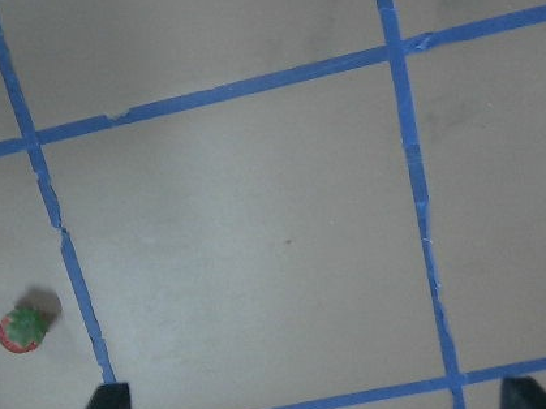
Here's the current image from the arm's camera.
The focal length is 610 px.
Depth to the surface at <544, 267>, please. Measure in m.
Somewhere near 0.414 m.
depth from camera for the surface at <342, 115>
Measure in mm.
Somewhere near 389 mm.
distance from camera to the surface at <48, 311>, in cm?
43.6 cm, roughly.
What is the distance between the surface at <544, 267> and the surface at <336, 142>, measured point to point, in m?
Just about 0.165 m.
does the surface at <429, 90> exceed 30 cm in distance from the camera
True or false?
True
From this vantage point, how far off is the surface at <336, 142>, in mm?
I'd estimate 394 mm.
